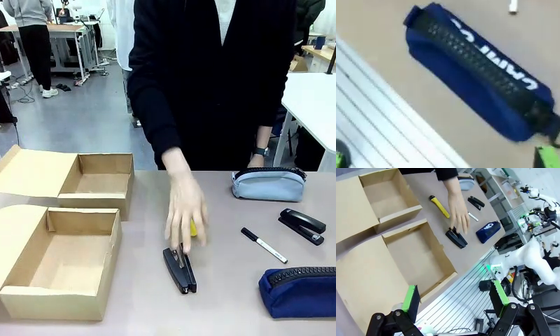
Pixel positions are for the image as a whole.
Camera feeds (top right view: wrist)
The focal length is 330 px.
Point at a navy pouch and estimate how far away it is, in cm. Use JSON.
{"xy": [480, 69], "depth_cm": 36.2}
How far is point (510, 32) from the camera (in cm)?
44.2
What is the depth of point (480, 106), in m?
0.423
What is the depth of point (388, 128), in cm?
62.8
